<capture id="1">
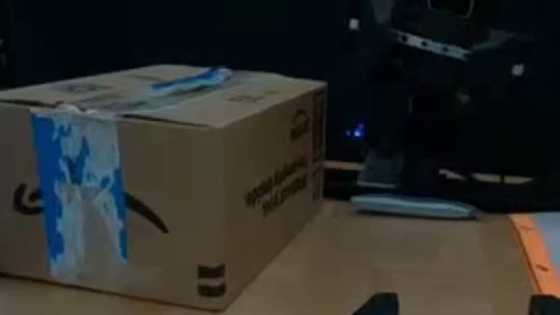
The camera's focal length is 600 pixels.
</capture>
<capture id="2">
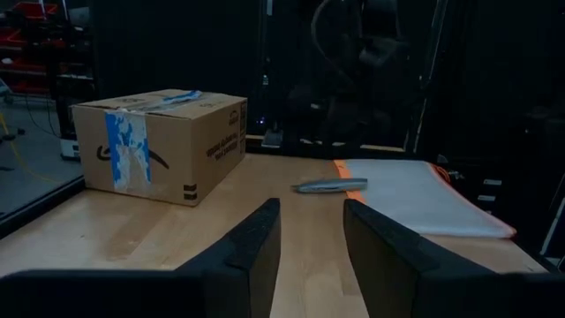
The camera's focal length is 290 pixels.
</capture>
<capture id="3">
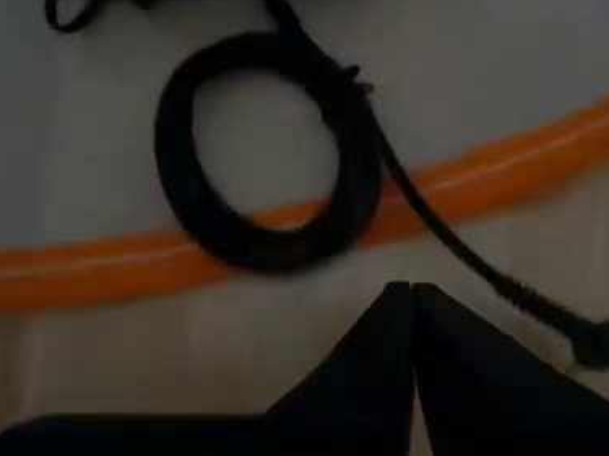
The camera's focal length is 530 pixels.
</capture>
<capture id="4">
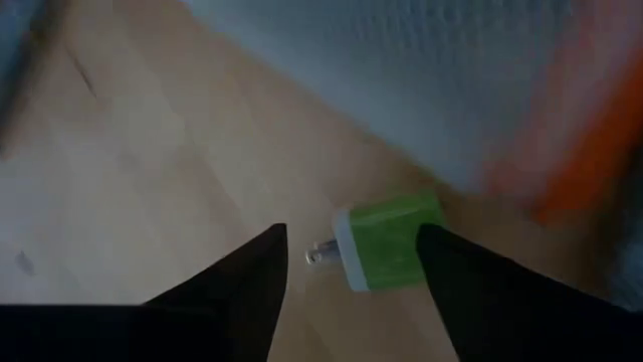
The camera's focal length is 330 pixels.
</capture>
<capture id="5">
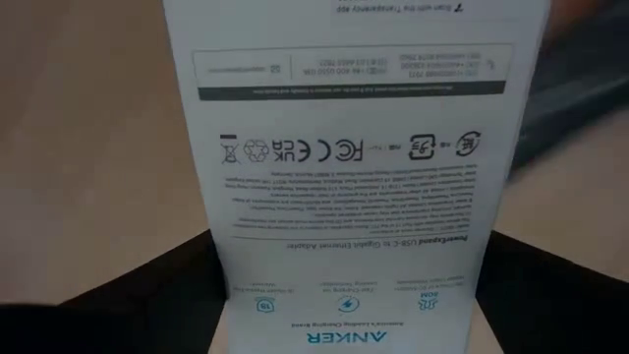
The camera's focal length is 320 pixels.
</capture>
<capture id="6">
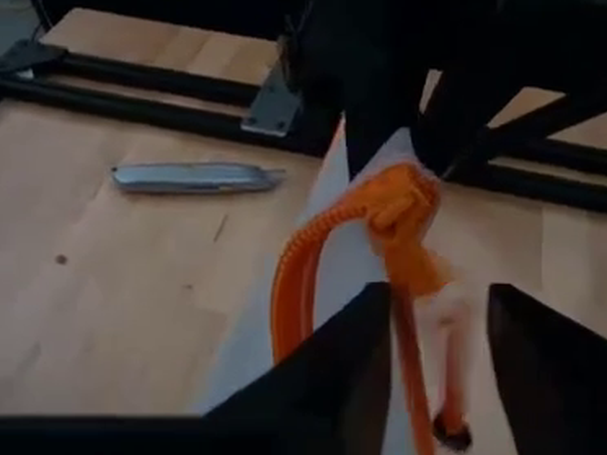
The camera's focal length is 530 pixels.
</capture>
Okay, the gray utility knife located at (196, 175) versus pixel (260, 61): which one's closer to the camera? The gray utility knife located at (196, 175)
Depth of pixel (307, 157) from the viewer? About 56.3 cm
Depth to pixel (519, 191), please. About 50.7 cm
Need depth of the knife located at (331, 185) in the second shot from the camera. About 56.5 cm
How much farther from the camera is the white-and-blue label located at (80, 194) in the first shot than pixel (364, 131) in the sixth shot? 36.2 cm
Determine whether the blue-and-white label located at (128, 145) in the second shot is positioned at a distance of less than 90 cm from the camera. Yes
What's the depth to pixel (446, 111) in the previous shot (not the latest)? About 6.8 cm
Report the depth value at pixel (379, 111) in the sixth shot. About 12.9 cm
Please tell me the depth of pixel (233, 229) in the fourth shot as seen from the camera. About 16.7 cm
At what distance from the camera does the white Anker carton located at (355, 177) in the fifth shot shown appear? About 7.3 cm
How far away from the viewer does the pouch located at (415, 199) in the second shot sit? About 55.4 cm
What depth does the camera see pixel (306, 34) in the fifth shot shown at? About 6.2 cm
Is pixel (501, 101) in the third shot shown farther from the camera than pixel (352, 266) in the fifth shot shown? Yes
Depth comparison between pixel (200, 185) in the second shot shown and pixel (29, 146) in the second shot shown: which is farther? Pixel (29, 146) in the second shot shown
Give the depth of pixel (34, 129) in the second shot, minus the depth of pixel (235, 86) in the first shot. 265.7 cm
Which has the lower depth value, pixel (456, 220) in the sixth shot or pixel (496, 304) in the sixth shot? Pixel (496, 304) in the sixth shot
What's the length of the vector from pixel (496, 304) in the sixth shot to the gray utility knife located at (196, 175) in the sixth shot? About 46.2 cm
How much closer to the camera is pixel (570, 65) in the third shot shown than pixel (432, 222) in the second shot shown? 30.5 cm
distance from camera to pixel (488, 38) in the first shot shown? About 55.2 cm
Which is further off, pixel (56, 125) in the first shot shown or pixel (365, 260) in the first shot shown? Pixel (365, 260) in the first shot shown
